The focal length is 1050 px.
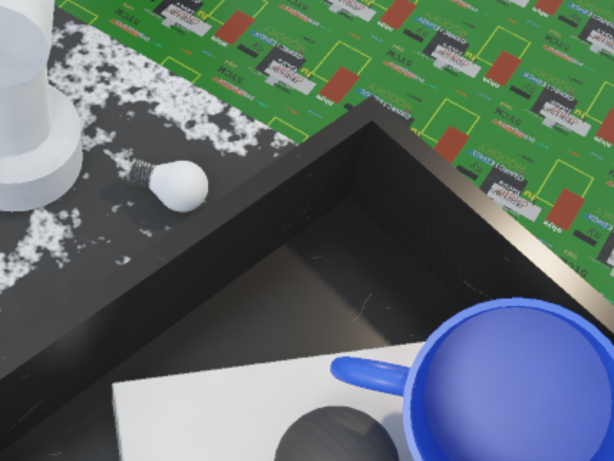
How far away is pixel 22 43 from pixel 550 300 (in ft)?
0.940

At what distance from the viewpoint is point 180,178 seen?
1.900ft

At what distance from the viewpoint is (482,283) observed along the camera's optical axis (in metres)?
0.567

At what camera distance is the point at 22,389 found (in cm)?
47.5

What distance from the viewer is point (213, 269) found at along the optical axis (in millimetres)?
543

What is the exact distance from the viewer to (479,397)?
0.492 meters

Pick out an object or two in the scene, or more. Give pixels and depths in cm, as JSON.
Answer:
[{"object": "mug", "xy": [512, 411], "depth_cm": 48.9}, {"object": "bulb", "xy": [172, 183], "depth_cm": 57.9}]

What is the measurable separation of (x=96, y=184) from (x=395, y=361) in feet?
0.668

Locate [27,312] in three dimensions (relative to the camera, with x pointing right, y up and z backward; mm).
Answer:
(-149, -44, -552)

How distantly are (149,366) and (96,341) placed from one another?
0.169 feet

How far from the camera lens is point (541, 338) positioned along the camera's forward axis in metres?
0.489

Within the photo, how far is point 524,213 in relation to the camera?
153.0cm

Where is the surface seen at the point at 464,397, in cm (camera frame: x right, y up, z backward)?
(7.4, -7.8, -49.3)

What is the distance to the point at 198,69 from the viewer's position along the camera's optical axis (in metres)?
1.590
